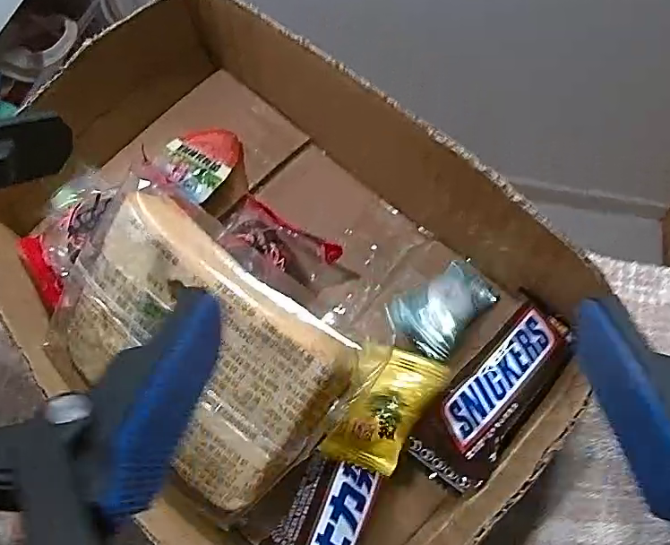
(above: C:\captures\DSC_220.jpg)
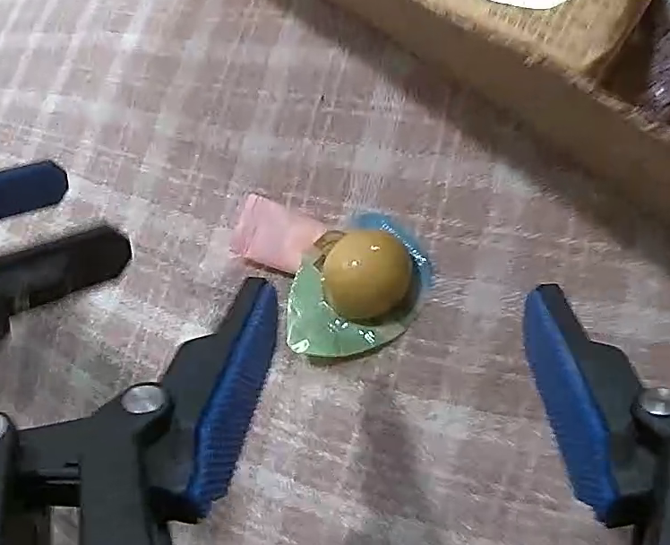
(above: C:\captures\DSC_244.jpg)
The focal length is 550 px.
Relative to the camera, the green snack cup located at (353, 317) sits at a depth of 0.172 m.
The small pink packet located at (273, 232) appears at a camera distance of 0.185 m.
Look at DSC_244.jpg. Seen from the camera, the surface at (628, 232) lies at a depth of 0.151 m.
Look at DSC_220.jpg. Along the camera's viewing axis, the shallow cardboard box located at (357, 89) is 0.214 m out.
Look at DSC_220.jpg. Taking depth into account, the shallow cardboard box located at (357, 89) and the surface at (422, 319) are 0.098 m apart.
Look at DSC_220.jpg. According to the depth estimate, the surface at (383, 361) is 0.209 m from the camera.
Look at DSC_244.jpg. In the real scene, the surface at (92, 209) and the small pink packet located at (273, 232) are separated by 0.102 m, point to point.
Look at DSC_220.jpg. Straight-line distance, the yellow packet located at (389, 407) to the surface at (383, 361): 0.019 m.
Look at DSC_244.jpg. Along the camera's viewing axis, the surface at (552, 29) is 0.128 m out.
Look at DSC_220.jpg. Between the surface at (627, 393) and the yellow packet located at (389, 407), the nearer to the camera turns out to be the surface at (627, 393).
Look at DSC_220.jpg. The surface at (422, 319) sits 0.227 m from the camera.
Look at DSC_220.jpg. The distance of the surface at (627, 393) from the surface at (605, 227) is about 0.977 m.
